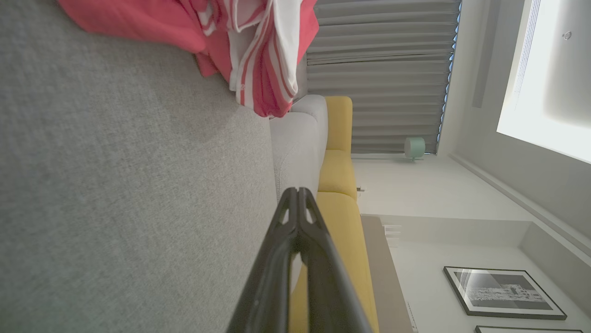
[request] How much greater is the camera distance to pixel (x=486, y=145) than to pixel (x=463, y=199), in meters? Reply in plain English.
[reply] Estimated 0.52 metres.
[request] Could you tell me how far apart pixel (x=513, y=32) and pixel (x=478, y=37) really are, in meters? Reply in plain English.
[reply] Around 0.61 metres.
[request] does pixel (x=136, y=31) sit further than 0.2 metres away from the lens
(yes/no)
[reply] No.
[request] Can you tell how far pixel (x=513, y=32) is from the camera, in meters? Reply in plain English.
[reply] Somewhere near 2.31 metres.
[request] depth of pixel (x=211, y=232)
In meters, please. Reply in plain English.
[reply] About 0.20 metres from the camera.
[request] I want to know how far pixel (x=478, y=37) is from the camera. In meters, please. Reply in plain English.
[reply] Estimated at 2.85 metres.
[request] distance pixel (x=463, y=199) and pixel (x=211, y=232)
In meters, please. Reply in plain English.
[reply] That's roughly 2.70 metres.
